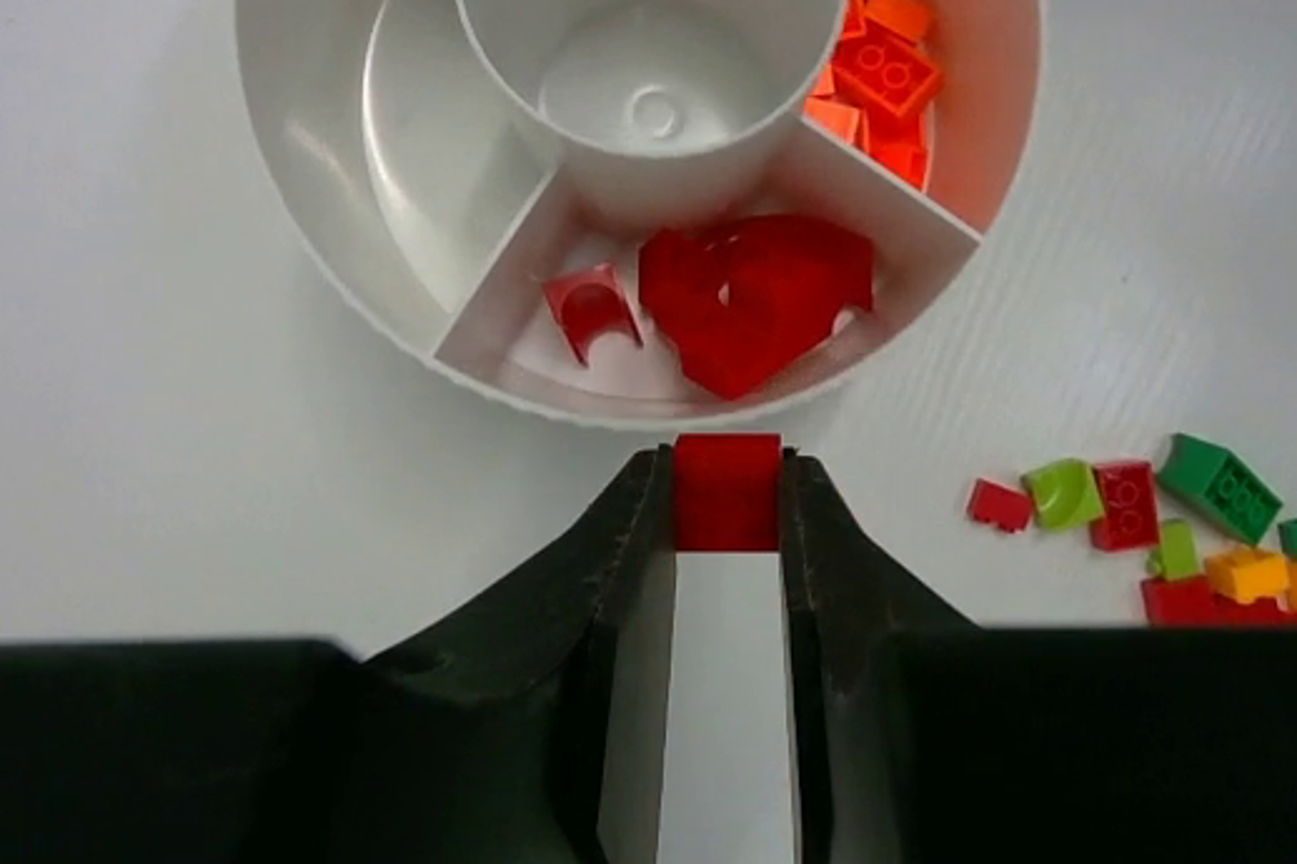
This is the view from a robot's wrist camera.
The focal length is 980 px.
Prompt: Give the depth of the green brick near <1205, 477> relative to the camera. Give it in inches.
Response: 10.6

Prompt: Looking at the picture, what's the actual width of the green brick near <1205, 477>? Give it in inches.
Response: 0.7

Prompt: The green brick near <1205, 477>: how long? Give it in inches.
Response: 1.4

